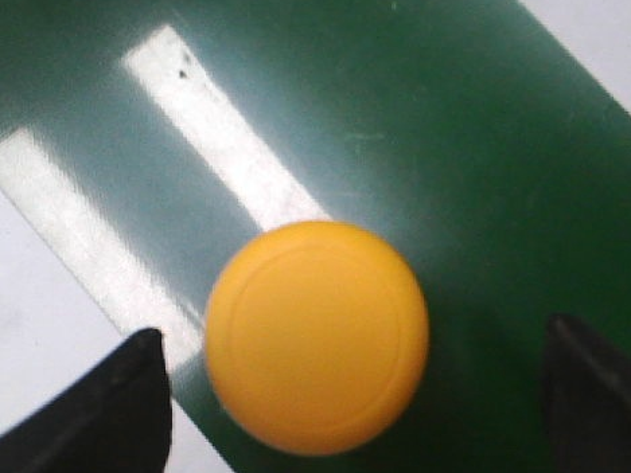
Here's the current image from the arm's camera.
what is distance of the point at [486, 280] to the camera
No need to be exact. Don't use digits.
Eighteen centimetres.
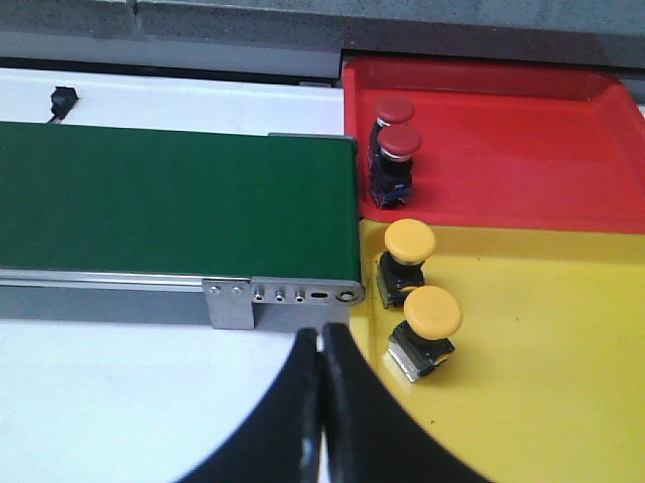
what is distance of the point at [500, 227] to the camera
No need to be exact. Don't use digits.
Forty-three centimetres.
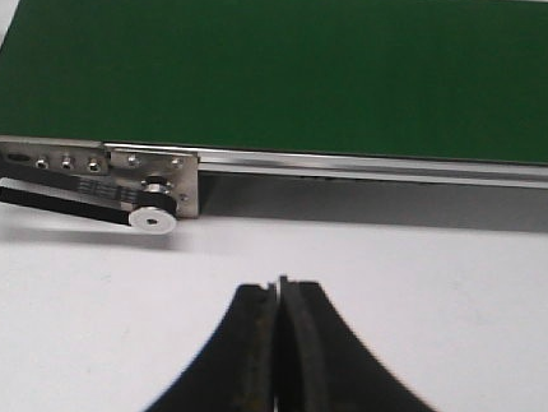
what is distance of the point at [22, 59] to the camera
No need to be exact. Don't use digits.
Thirty-eight centimetres.
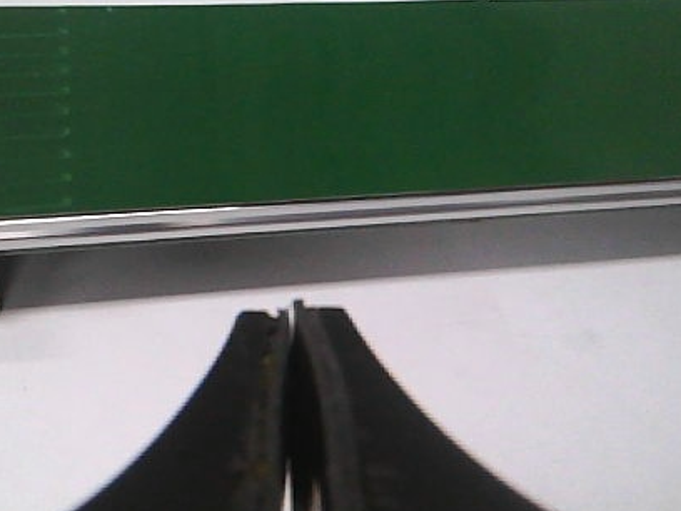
what is distance of the point at [222, 137] to the camera
No need to be exact. Don't use digits.
Forty centimetres.
